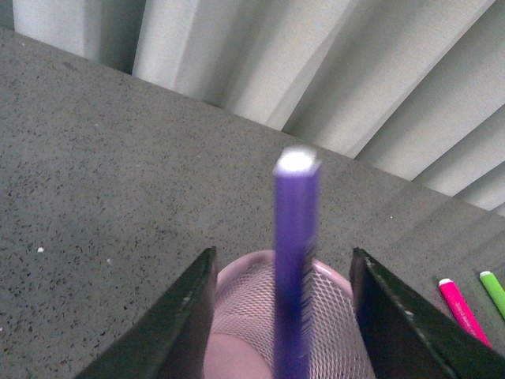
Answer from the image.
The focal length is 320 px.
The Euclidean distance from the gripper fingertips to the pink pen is 33.2 centimetres.
